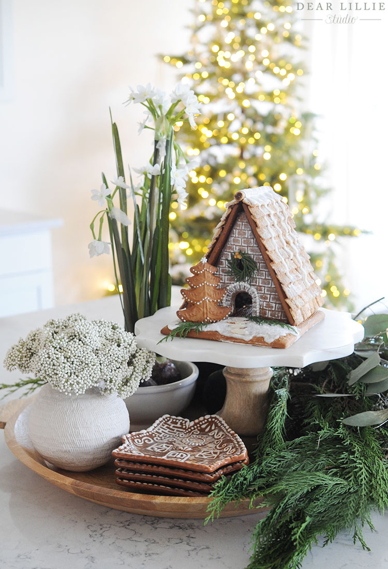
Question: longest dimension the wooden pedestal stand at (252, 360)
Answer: Roughly 0.27 metres.

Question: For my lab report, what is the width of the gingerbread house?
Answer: Approximately 0.17 metres.

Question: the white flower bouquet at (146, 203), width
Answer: It measures about 0.13 metres.

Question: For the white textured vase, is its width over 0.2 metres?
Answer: nope

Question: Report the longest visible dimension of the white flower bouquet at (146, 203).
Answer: About 0.34 metres, I think.

